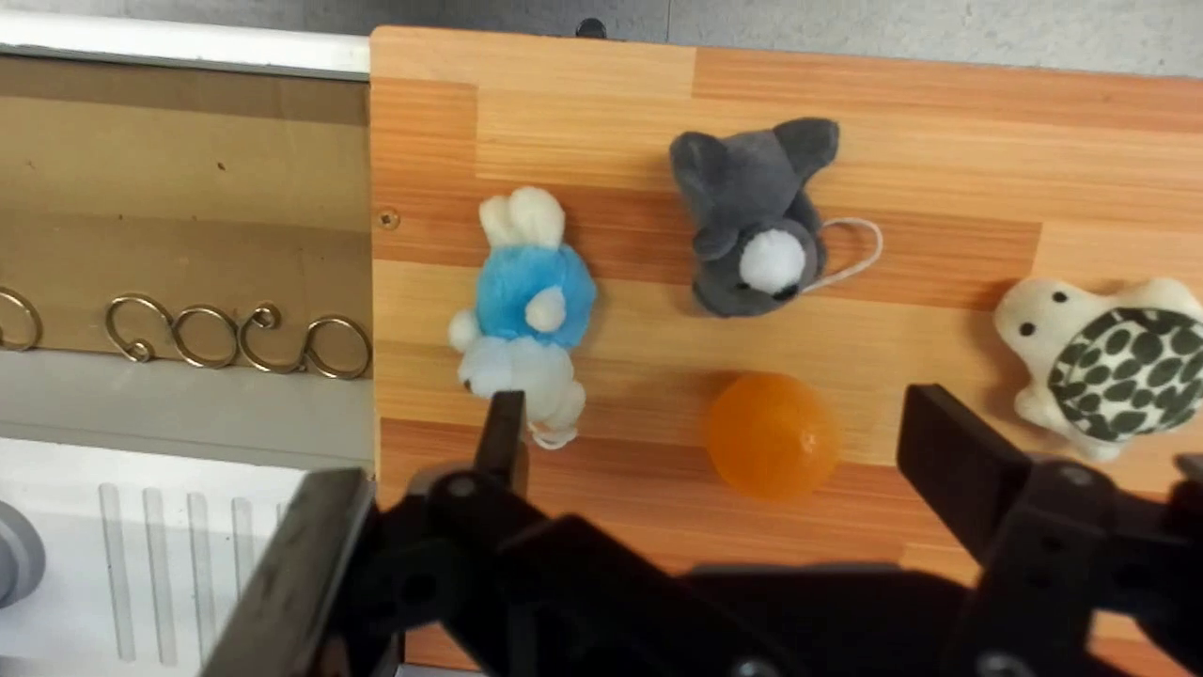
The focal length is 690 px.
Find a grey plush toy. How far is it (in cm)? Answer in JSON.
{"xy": [752, 216], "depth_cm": 20.4}
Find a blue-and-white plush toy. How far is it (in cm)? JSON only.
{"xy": [537, 291], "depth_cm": 21.6}
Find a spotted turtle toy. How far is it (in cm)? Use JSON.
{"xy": [1127, 362], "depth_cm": 21.0}
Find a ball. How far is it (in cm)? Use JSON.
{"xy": [772, 437], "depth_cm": 23.8}
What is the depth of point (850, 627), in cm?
8.5
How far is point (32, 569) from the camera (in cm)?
29.3
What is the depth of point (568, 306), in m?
0.220
